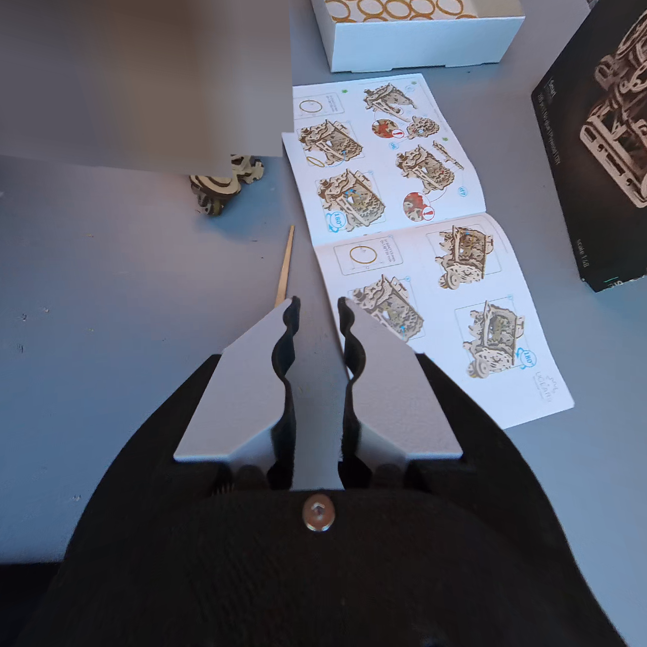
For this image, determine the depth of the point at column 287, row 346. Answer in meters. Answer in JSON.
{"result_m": 0.103}
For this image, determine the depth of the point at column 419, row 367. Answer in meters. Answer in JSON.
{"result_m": 0.089}
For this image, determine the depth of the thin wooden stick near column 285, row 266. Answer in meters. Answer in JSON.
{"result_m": 0.189}
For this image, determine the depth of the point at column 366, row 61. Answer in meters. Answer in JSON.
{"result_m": 0.238}
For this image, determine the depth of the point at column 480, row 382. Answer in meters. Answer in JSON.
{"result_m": 0.179}
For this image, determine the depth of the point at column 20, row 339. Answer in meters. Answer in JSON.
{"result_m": 0.165}
